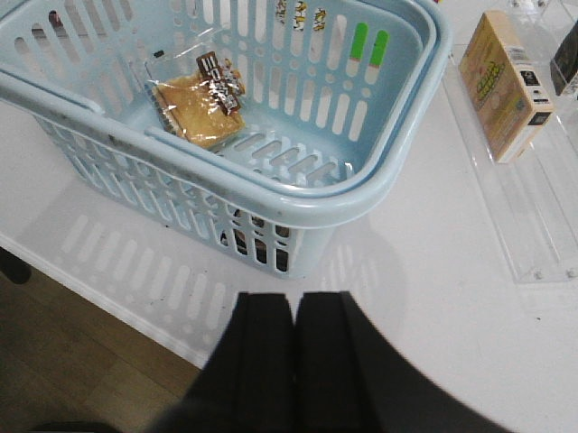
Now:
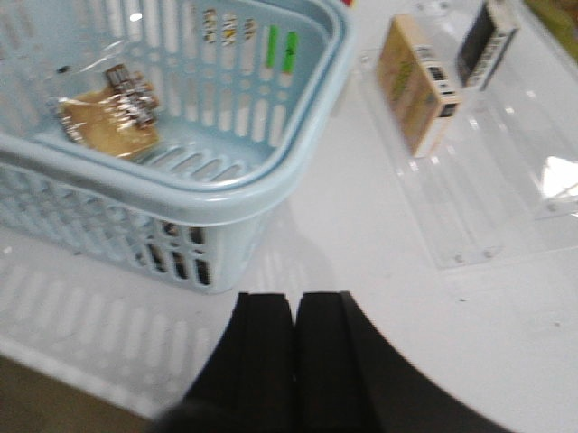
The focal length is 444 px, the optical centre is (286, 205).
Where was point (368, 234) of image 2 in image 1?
[442, 238]
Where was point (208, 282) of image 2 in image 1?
[285, 269]
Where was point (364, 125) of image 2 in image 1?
[448, 124]
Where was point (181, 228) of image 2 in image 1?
[272, 224]
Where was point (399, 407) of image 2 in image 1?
on the gripper
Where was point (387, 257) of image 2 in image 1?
[460, 264]
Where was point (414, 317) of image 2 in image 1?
[482, 329]
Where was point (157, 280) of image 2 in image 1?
[237, 260]
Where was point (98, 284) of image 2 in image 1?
[181, 258]
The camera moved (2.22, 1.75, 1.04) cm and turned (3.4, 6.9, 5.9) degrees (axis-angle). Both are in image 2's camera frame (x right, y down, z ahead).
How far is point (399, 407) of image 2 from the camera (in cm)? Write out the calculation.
Same point in image 1: it moves with the camera, so can't triangulate
Estimated depth: about 6.9 cm
